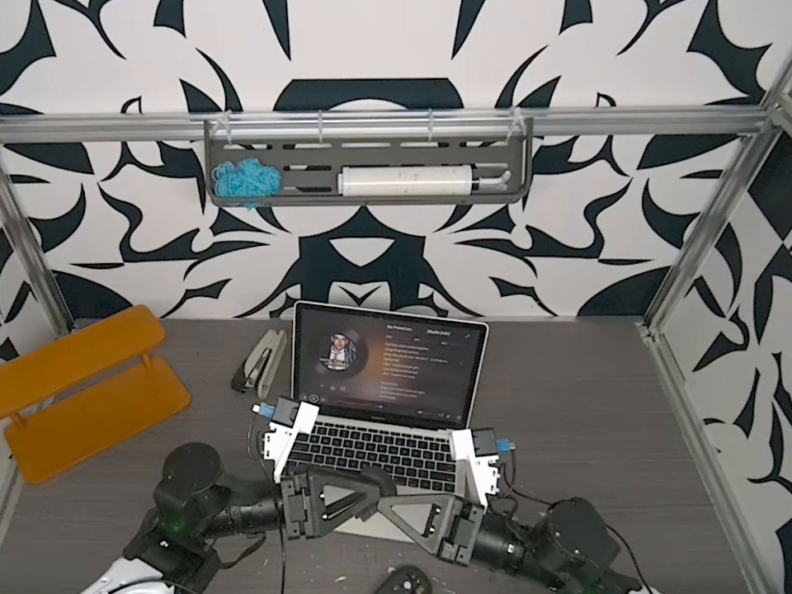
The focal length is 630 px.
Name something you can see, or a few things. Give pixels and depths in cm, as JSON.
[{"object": "orange two-tier stand", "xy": [68, 396], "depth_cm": 109.1}, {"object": "teal scrubber ball", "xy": [251, 180], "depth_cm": 92.0}, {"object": "white roll", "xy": [408, 180], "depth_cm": 90.9}, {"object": "black silver stapler", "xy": [260, 371], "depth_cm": 110.3}]
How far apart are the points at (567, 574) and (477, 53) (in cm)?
70.2
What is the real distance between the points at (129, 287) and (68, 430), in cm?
30.5
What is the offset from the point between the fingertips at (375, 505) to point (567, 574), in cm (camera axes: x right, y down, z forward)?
17.9, 5.2, -7.3
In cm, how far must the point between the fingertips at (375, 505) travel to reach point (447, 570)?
29.2
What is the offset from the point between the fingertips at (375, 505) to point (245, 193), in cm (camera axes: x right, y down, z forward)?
-17.3, -41.1, 24.8
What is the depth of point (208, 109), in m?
0.933
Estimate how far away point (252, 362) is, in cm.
111.8
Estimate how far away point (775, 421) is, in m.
0.949
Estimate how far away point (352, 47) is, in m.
0.873
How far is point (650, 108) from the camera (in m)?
0.943
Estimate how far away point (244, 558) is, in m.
0.681
